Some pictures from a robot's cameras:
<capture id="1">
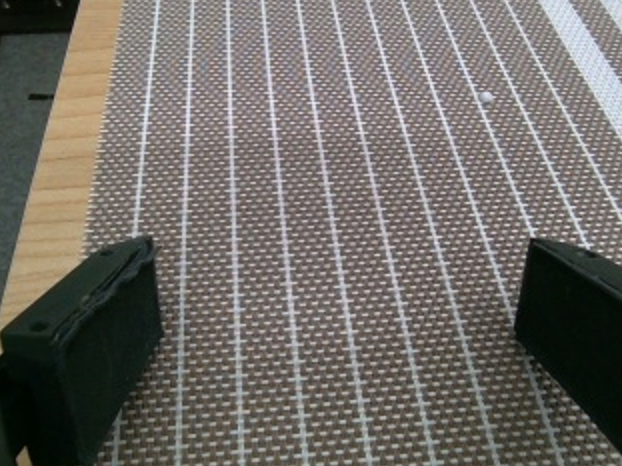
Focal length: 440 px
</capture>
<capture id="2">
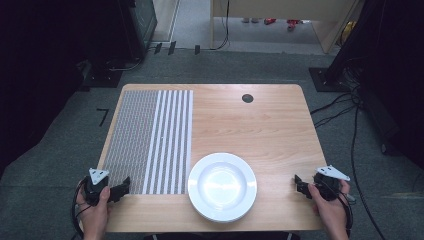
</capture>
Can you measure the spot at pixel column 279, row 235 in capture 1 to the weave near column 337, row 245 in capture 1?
~1.5 centimeters
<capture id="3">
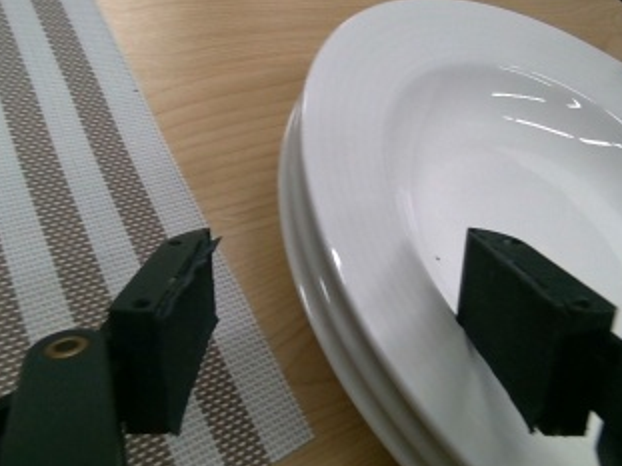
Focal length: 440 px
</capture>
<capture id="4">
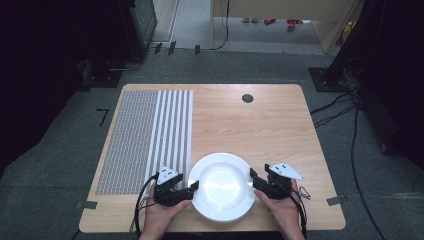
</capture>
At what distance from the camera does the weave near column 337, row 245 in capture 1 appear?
I'd estimate 11.0 centimeters.
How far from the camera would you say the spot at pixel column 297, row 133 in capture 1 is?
The depth is 12.7 centimeters.
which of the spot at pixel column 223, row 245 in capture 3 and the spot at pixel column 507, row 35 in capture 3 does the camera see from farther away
It would be the spot at pixel column 507, row 35 in capture 3.
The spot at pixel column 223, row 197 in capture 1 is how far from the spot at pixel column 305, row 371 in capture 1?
I'd say 5.0 centimeters.
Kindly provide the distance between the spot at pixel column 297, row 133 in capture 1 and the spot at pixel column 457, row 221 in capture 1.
Roughly 5.1 centimeters.
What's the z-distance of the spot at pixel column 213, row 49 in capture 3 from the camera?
Somewhere near 20.1 centimeters.
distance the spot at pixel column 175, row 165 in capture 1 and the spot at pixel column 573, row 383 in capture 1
~10.5 centimeters
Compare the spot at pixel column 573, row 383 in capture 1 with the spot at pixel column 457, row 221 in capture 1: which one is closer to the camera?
Pretty sure it's the spot at pixel column 573, row 383 in capture 1.
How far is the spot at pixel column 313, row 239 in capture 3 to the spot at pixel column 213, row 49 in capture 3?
Somewhere around 13.6 centimeters.
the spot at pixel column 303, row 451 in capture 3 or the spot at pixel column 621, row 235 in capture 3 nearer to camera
The spot at pixel column 303, row 451 in capture 3 is closer.
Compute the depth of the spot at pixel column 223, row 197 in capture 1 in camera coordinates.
Roughly 11.6 centimeters from the viewpoint.
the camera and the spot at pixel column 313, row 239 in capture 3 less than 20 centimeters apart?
Yes
